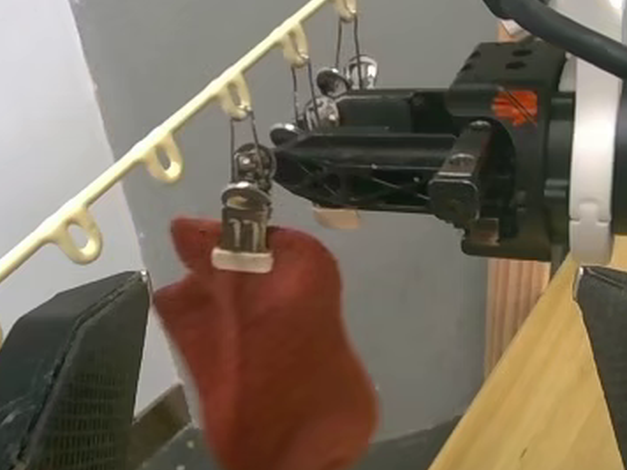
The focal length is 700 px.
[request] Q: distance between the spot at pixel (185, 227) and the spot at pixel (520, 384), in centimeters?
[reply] Around 28 cm
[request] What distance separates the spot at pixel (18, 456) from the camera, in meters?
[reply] Around 0.06 m
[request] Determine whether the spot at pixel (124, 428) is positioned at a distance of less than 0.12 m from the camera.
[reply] Yep
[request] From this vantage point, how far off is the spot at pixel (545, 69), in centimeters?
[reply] Around 19 cm
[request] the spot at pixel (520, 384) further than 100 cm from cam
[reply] Nope
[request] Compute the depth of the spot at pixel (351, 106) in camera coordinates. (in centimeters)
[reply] Around 22 cm
